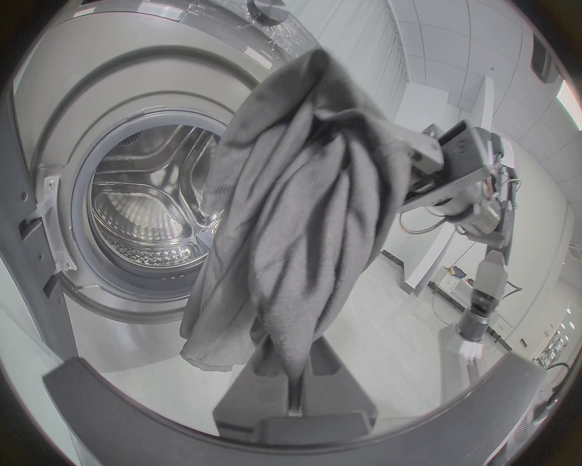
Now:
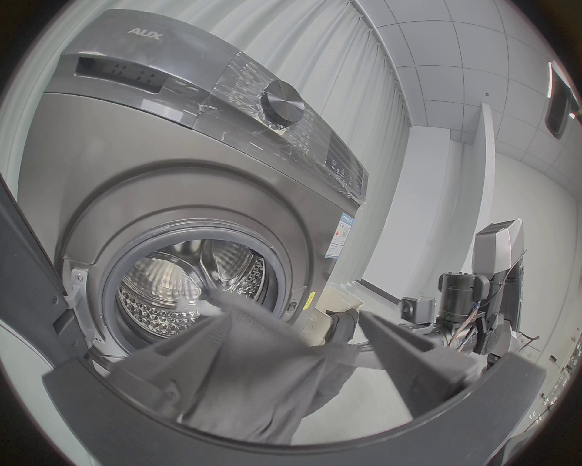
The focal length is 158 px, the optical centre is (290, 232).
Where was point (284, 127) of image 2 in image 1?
[268, 26]
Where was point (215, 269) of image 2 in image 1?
[195, 203]
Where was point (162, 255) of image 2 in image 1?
[139, 190]
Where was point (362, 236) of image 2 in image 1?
hidden
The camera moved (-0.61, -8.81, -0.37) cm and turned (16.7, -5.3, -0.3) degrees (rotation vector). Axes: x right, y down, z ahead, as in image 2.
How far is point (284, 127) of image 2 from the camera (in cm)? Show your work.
Same point in image 1: (268, 26)
Lens distortion: too large to triangulate
Depth: about 18.0 cm
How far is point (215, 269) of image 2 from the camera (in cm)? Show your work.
Same point in image 1: (195, 203)
Lens distortion: too large to triangulate
Depth: about 51.9 cm
